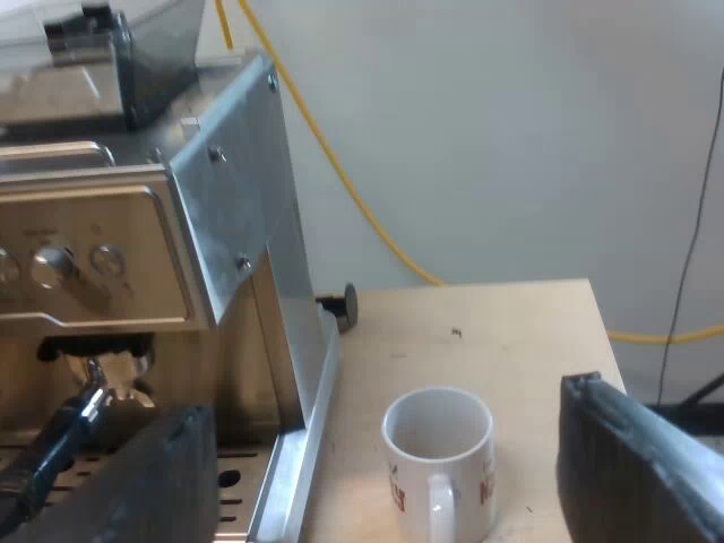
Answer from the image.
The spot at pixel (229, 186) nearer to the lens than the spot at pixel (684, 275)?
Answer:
Yep.
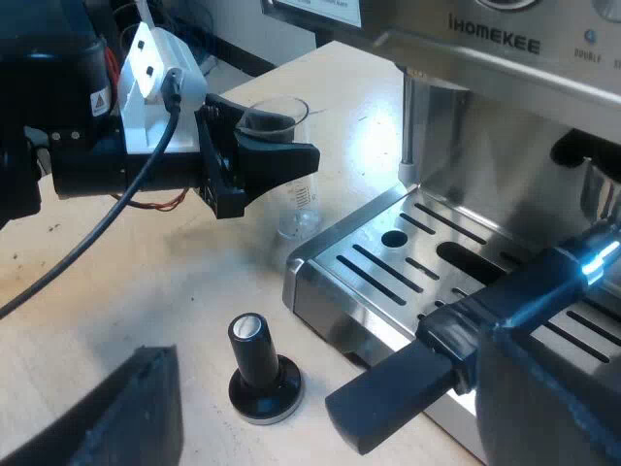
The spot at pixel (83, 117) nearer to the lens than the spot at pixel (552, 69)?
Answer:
Nope.
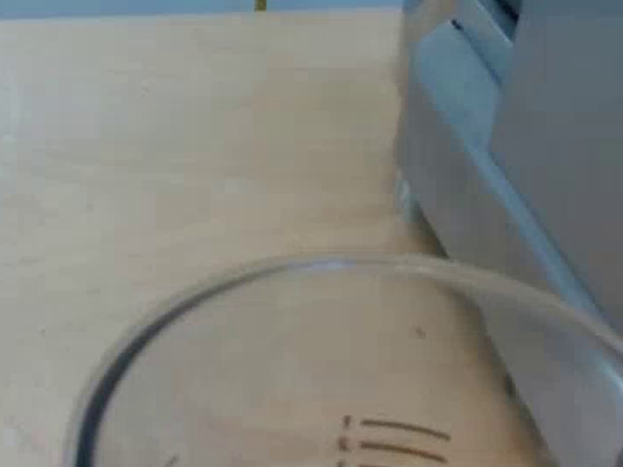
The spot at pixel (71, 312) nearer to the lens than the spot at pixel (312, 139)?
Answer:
Yep.
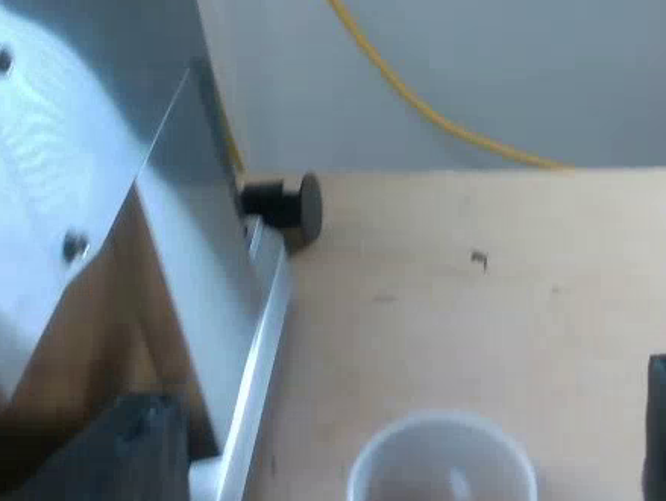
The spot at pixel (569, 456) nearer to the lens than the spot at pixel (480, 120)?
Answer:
Yep.
